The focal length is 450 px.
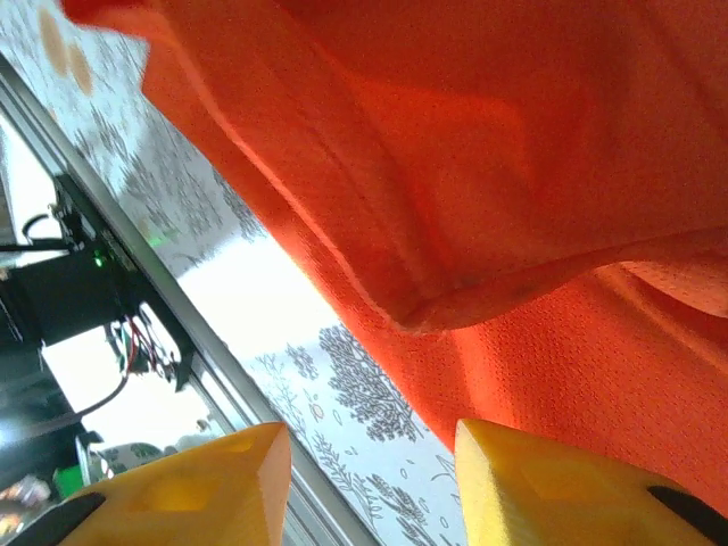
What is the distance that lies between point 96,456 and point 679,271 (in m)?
0.432

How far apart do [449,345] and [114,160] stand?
0.857ft

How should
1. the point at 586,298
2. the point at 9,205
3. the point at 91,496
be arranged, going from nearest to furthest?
the point at 91,496
the point at 586,298
the point at 9,205

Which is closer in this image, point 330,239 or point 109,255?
point 330,239

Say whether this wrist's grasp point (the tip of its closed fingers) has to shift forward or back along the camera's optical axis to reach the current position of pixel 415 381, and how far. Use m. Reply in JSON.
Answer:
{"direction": "forward", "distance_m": 0.049}

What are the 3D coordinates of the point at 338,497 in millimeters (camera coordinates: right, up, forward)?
(-16, -121, 237)

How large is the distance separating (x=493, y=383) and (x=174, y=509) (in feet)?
0.290

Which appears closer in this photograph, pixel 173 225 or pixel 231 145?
pixel 231 145

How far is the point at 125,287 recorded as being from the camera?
0.325 meters

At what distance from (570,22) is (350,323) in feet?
0.355

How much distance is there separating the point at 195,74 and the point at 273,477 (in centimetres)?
7.0

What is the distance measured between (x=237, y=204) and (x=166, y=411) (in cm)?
26.5

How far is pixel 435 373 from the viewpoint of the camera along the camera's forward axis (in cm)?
13.8

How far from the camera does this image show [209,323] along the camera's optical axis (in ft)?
0.888

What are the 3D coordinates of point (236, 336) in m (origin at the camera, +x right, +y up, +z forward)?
(-0.075, -0.036, 0.253)

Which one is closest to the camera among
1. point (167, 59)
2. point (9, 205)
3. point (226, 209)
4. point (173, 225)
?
point (167, 59)

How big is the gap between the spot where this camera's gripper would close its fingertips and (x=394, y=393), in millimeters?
84

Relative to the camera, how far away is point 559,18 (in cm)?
8.0

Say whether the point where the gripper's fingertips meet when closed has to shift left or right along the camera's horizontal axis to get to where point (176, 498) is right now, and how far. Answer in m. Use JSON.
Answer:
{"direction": "left", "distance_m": 0.032}

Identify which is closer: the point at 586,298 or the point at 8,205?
the point at 586,298

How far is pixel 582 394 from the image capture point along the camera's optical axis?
0.112 metres

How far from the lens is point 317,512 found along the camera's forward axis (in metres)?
0.258

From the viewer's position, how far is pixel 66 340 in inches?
12.32

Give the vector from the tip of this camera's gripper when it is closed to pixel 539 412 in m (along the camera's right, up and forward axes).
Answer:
(0.045, -0.002, 0.026)

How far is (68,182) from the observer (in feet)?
1.162

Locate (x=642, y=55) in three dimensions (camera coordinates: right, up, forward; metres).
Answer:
(0.046, 0.037, 0.074)

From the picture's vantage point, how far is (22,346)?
0.910ft
